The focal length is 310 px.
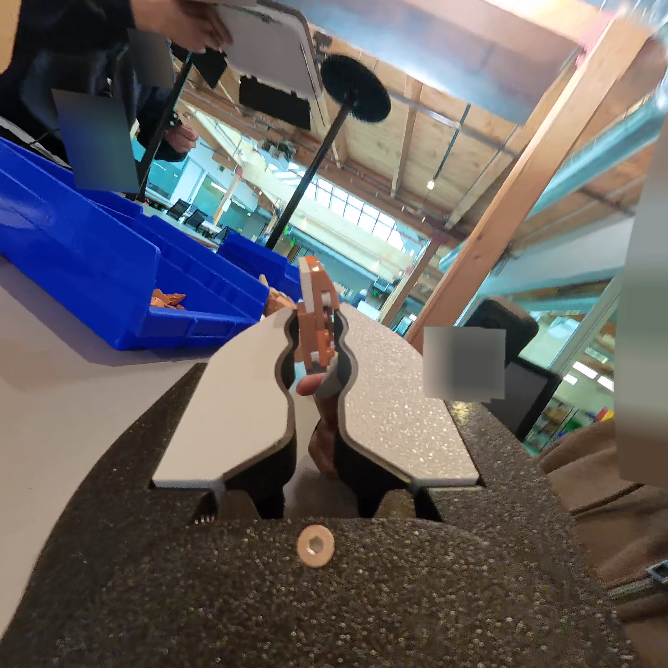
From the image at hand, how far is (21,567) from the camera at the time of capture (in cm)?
11.0

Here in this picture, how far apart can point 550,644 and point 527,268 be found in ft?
18.09

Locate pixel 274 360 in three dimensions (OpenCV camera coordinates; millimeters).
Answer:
(-18, 8, 94)

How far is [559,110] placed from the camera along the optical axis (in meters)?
1.69

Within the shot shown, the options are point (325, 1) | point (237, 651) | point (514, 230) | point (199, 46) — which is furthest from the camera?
point (325, 1)

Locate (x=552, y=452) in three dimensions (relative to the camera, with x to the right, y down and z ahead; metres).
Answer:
(0.226, 0.124, 0.340)

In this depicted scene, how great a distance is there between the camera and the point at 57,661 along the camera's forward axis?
1.47 inches

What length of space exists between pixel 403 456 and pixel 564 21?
2713mm

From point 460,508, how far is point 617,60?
251.9 centimetres

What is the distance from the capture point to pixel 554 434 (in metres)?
4.43

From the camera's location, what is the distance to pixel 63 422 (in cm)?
17.5

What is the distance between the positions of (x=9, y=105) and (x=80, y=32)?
31.9 centimetres

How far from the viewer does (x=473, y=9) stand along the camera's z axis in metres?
1.90

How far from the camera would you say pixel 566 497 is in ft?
0.86

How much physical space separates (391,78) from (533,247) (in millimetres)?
3215

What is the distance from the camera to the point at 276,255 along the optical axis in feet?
3.38

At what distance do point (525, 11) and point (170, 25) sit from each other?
7.420 ft

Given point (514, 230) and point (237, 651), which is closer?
point (237, 651)

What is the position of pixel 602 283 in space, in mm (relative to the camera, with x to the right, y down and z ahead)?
(3136, -588, 3863)

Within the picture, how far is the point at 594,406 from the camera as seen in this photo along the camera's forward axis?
439.8cm

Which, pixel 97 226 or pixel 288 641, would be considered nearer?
pixel 288 641

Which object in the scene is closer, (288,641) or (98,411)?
(288,641)

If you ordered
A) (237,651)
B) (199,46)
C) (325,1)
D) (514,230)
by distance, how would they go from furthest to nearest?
(325,1) > (514,230) > (199,46) > (237,651)
